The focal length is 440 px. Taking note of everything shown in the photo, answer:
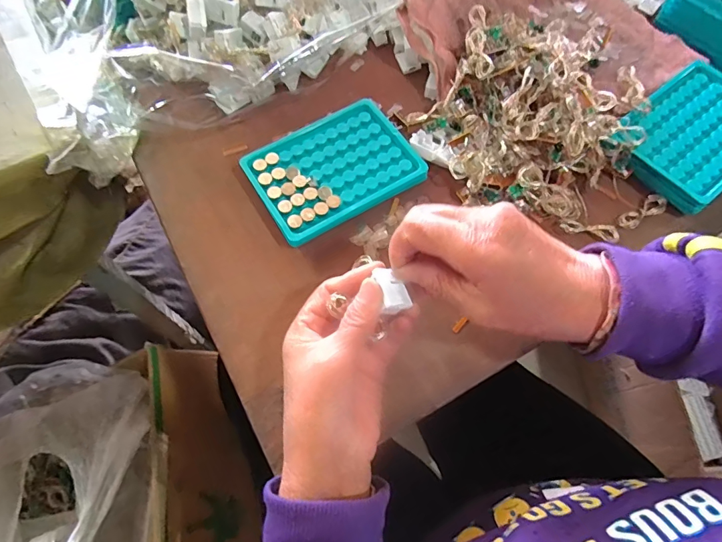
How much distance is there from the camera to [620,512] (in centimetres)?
24.1

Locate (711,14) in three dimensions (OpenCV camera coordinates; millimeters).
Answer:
(334, -244, 422)

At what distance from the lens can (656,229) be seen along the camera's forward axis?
1.203 ft

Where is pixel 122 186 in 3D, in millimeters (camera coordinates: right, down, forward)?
(-270, -96, 491)

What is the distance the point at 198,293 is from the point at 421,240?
0.190 meters

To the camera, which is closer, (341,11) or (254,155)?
(254,155)

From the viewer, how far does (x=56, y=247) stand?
445 millimetres

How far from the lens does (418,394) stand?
303 mm

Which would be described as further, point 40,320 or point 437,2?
point 40,320

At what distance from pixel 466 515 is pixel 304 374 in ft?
0.698

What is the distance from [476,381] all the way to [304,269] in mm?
153

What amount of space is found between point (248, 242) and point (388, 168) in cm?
13.2

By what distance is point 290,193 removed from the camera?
0.352m

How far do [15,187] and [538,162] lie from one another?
43.2 centimetres

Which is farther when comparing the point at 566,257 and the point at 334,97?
the point at 334,97

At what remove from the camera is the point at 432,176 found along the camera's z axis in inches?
15.15

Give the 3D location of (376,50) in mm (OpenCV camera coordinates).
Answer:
(15, -227, 451)

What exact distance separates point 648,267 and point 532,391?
13.54 inches

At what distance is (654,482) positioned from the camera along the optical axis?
261mm

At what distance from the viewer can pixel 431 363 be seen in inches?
12.26

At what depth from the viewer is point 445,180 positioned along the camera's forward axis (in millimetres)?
381

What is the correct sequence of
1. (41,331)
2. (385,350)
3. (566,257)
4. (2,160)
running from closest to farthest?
(566,257) < (385,350) < (2,160) < (41,331)

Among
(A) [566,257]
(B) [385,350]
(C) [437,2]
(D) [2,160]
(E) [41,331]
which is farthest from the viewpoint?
(E) [41,331]
